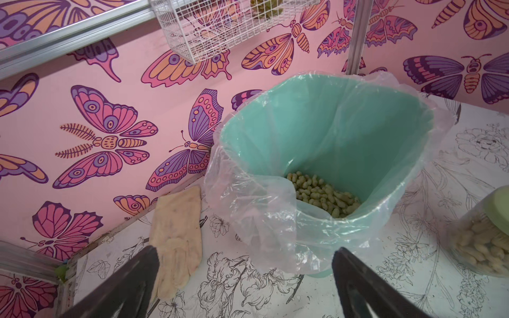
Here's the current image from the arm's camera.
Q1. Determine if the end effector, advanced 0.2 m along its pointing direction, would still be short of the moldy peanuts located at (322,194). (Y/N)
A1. Y.

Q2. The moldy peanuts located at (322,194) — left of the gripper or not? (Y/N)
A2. N.

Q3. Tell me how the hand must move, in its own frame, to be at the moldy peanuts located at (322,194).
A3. Right: 0.175 m, down: 0.170 m, forward: 0.265 m.

